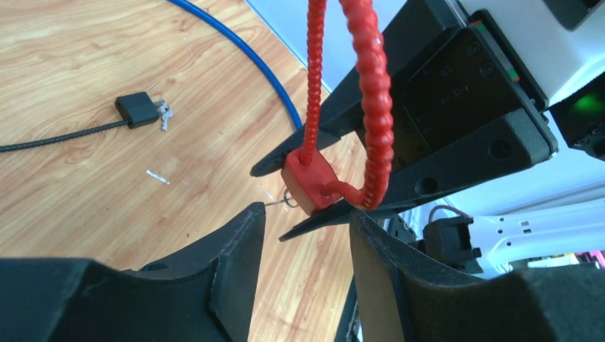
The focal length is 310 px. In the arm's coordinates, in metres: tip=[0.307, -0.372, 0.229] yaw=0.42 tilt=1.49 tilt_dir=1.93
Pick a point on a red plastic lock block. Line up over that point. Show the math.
Red plastic lock block: at (305, 177)
Where the gripper would land: (169, 291)
Offset right in the picture ≈ -0.004 m
Offset up in the picture ≈ 0.016 m
Picture right, in the arm's axes = (cos(yaw), sin(yaw)) = (cos(0.42), sin(0.42)) = (0.913, 0.408)
Picture up, in the arm's axes = (-sin(yaw), cos(yaw)) = (-0.408, 0.913)
Move = offset right · picture right + offset up · picture up = -0.004 · (0.913, 0.408) + 0.016 · (-0.408, 0.913) = (-0.010, 0.013) m
New position = tip + move = (0.307, -0.372) + (-0.010, 0.013) = (0.297, -0.359) m
Length of the move = √((-0.010)² + 0.013²) = 0.016 m
Lined up before the move (within 0.02 m)? 0.016 < 0.02, so yes
